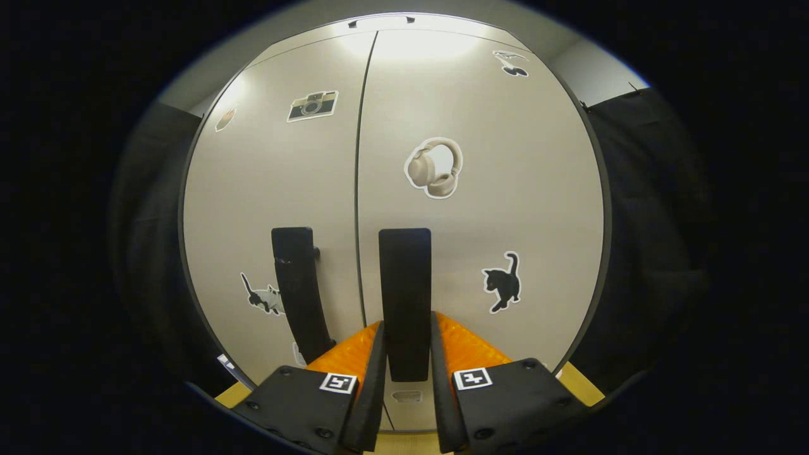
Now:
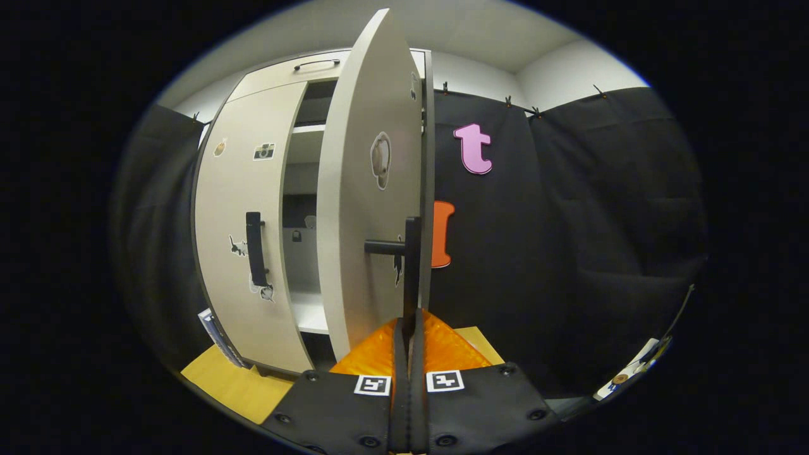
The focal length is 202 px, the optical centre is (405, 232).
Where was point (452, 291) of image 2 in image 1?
hidden
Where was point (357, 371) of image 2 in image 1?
on the gripper
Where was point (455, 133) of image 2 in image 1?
hidden
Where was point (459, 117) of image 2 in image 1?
hidden
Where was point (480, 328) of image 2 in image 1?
hidden
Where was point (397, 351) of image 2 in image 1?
on the gripper
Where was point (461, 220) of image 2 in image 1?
hidden
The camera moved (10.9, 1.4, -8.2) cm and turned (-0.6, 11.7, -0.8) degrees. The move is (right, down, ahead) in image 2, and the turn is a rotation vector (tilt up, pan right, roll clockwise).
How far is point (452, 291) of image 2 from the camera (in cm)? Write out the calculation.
In image 1: hidden, so can't triangulate
Depth: about 84.3 cm
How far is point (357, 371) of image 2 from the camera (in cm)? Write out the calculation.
In image 1: it moves with the camera, so can't triangulate
Depth: about 7.0 cm
